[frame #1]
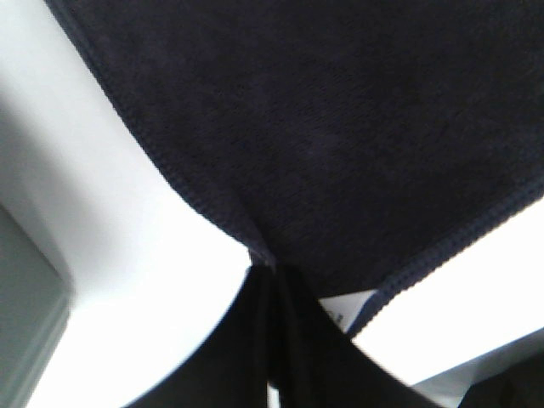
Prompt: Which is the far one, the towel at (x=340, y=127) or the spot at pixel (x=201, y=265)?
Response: spot at pixel (x=201, y=265)

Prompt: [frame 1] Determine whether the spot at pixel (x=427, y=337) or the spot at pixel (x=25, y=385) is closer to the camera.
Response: spot at pixel (x=25, y=385)

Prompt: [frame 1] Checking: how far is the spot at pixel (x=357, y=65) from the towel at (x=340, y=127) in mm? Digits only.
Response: 29

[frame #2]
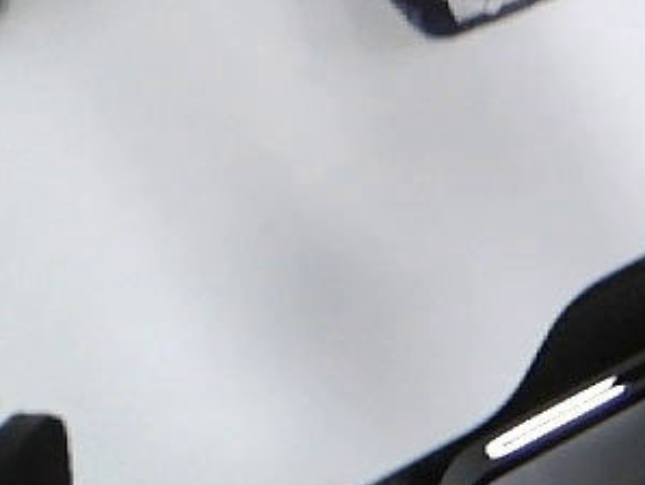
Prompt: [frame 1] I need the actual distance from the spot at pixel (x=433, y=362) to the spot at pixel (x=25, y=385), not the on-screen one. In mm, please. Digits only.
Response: 236

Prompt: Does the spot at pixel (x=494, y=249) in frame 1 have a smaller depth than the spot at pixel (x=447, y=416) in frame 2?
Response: Yes.

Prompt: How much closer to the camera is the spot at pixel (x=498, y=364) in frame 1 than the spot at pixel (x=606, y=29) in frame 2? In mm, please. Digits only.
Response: 80

